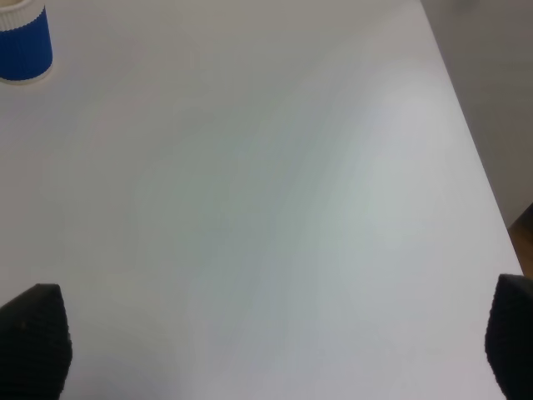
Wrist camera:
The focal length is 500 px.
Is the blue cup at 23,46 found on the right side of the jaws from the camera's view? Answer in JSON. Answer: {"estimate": false}
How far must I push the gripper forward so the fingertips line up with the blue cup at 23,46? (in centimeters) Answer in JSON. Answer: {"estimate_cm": 29.8}
